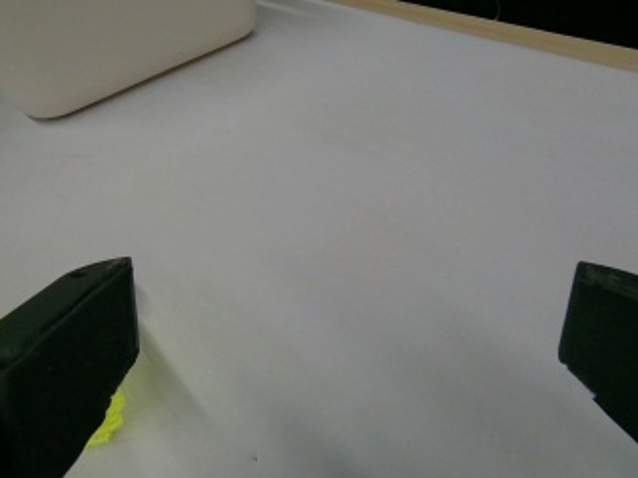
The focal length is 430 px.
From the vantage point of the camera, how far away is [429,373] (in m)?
0.173

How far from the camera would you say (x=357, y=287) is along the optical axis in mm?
206

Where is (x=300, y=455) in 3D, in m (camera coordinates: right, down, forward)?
(-0.007, 0.078, 0.156)

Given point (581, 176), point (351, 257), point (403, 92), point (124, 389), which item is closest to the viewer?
point (124, 389)

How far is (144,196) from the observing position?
0.889ft

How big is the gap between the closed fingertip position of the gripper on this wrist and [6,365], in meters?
0.074

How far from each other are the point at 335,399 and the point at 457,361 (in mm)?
51

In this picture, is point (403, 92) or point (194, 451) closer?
point (194, 451)

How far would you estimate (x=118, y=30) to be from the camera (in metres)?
0.340

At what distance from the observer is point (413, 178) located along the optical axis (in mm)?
258

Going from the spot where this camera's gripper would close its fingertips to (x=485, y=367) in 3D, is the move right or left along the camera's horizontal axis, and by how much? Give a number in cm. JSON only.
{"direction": "right", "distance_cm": 6.0}

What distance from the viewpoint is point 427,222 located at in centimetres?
23.1

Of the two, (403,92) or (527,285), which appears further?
(403,92)

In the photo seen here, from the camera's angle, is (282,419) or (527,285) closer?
(282,419)

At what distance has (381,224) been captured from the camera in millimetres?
234

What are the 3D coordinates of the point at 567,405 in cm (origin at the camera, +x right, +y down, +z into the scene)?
(9.0, 6.1, 16.0)

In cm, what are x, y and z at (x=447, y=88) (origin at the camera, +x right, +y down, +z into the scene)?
(9.8, -11.5, 33.2)

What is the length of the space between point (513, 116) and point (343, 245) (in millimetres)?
163

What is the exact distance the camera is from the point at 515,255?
21.0cm

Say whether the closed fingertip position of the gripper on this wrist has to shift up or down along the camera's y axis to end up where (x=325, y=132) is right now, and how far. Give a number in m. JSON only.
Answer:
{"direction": "up", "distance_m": 0.081}

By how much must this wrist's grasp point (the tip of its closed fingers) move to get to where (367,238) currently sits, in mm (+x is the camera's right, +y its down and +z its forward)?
(20, -7, 115)

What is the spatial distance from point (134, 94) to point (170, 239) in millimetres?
198

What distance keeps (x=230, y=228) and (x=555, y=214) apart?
173 millimetres

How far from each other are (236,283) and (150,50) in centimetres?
26.2

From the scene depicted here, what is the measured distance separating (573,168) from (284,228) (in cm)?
16.8

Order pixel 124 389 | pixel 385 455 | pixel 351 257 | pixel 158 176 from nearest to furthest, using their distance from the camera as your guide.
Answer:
pixel 385 455 < pixel 124 389 < pixel 351 257 < pixel 158 176

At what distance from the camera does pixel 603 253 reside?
206 millimetres
